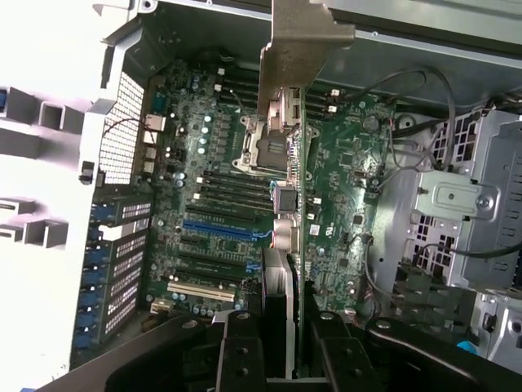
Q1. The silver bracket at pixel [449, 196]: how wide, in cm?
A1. 4.9 centimeters.

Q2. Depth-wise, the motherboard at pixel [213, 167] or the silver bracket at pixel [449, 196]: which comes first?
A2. The silver bracket.

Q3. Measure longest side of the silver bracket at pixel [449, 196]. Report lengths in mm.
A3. 87 millimeters.

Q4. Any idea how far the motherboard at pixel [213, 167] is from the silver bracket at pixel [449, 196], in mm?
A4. 275 millimeters.

